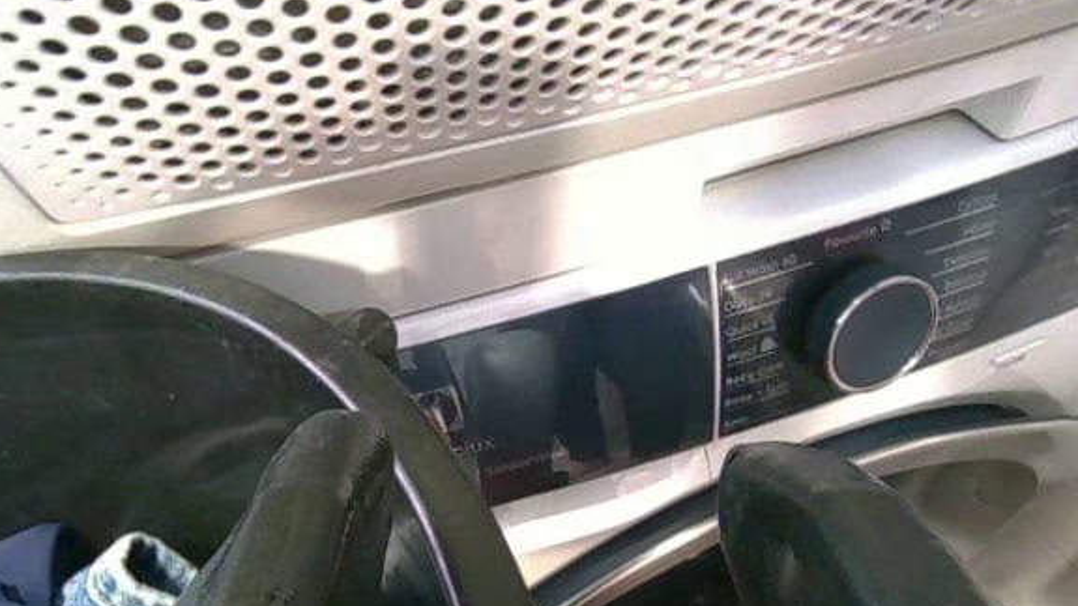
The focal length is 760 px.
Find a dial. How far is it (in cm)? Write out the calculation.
Position in the image: (873, 326)
Edge pixels: (823, 375), (920, 279)
Apparent size = √((920 − 823)² + (375 − 279)²) = 136 px
Actual size ≈ 5.1 cm
Depth = focal length × actual size ÷ apparent size = 760 × 5.1 ÷ 136 = 28.5 cm
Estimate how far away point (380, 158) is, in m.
0.192
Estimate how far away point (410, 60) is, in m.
0.165
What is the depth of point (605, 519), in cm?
32.5
